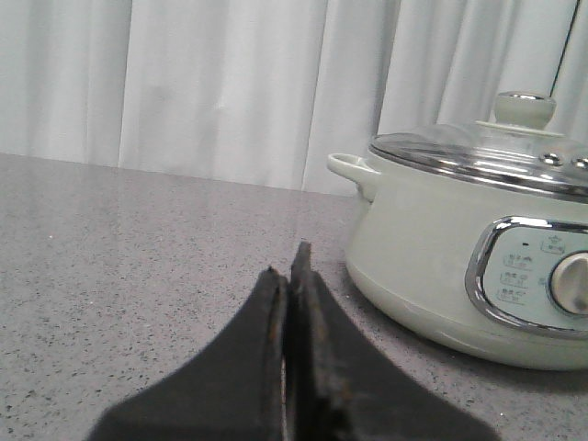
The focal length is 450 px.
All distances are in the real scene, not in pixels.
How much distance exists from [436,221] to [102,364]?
0.761ft

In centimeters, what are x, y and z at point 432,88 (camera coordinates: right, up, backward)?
(23.3, 18.9, -76.7)

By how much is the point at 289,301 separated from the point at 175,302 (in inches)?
10.19

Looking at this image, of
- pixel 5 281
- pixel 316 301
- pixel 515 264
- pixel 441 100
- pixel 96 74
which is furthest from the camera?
pixel 441 100

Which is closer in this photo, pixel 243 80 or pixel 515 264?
pixel 515 264

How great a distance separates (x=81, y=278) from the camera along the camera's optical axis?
374 mm

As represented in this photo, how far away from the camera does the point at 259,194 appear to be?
0.738m

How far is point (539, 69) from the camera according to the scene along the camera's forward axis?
75.3cm

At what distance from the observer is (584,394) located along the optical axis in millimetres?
308

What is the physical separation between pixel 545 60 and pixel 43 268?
778 mm

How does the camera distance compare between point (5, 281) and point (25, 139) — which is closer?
point (5, 281)

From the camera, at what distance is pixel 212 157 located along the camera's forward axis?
0.781 m

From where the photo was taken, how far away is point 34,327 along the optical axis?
0.981 feet

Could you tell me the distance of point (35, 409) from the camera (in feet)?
0.758

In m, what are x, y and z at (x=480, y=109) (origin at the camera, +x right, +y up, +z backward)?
(0.324, 0.157, -0.790)

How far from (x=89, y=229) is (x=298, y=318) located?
437mm

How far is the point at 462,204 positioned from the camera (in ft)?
0.983

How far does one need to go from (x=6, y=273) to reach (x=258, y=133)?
47.5 centimetres

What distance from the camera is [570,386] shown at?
315mm

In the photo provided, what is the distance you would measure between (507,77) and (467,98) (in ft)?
0.232

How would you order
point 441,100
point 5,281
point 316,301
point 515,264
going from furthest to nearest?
point 441,100, point 5,281, point 515,264, point 316,301

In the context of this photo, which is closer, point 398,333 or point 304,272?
point 304,272

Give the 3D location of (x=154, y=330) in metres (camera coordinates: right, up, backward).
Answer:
(-0.097, -0.090, -0.314)
